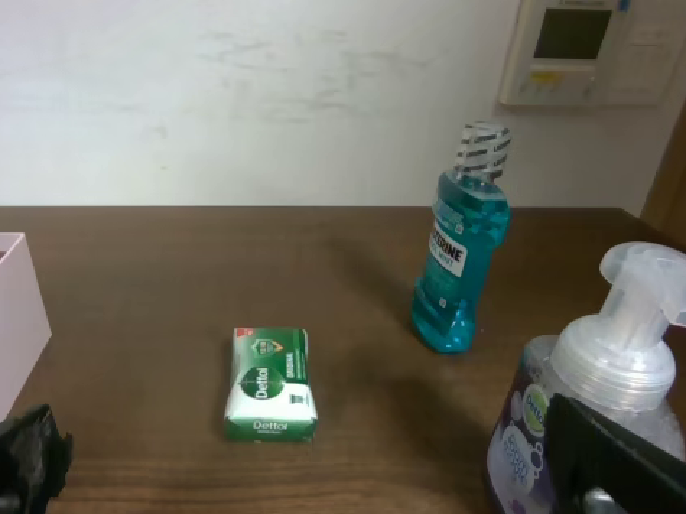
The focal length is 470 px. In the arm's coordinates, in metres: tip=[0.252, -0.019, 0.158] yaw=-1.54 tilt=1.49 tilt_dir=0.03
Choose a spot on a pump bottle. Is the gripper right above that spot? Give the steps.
Pump bottle: pixel (602, 363)
Going straight down, the gripper lands: below the image
Gap right in the image ≈ 0.135 m
Gap up in the image ≈ 0.083 m
Image right, in the arm's axes = (cos(yaw), sin(yaw)) = (cos(-1.54), sin(-1.54)) = (0.031, -1.000)
Image up, in the arm's axes = (-sin(yaw), cos(yaw)) = (1.000, 0.031)
Move = gap right · image right + gap up · image up = 0.135 · (0.031, -1.000) + 0.083 · (1.000, 0.031) = (0.087, -0.132) m
Goal = tip + move = (0.252, -0.019) + (0.087, -0.132) = (0.339, -0.151) m
Length of the move = √(0.087² + (-0.132)²) = 0.158 m
Lined up (within 0.02 m)? 0.158 ≥ 0.02, so no
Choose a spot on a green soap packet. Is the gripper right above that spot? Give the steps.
Green soap packet: pixel (269, 403)
Going straight down, the gripper lands: below the image
Gap right in the image ≈ -0.005 m
Gap up in the image ≈ 0.144 m
Image right, in the arm's axes = (cos(yaw), sin(yaw)) = (cos(-1.54), sin(-1.54)) = (0.031, -1.000)
Image up, in the arm's axes = (-sin(yaw), cos(yaw)) = (1.000, 0.031)
Move = gap right · image right + gap up · image up = -0.005 · (0.031, -1.000) + 0.144 · (1.000, 0.031) = (0.144, 0.009) m
Goal = tip + move = (0.252, -0.019) + (0.144, 0.009) = (0.396, -0.010) m
Length of the move = √(0.144² + 0.009²) = 0.144 m
Lined up (within 0.02 m)? 0.144 ≥ 0.02, so no
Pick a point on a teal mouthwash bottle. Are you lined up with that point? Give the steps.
Teal mouthwash bottle: pixel (471, 207)
Going straight down, the gripper lands: below the image
Gap right in the image ≈ 0.132 m
Gap up in the image ≈ 0.239 m
Image right, in the arm's axes = (cos(yaw), sin(yaw)) = (cos(-1.54), sin(-1.54)) = (0.031, -1.000)
Image up, in the arm's axes = (-sin(yaw), cos(yaw)) = (1.000, 0.031)
Move = gap right · image right + gap up · image up = 0.132 · (0.031, -1.000) + 0.239 · (1.000, 0.031) = (0.243, -0.125) m
Goal = tip + move = (0.252, -0.019) + (0.243, -0.125) = (0.495, -0.144) m
Length of the move = √(0.243² + (-0.125)²) = 0.273 m
Lined up (within 0.02 m)? 0.273 ≥ 0.02, so no
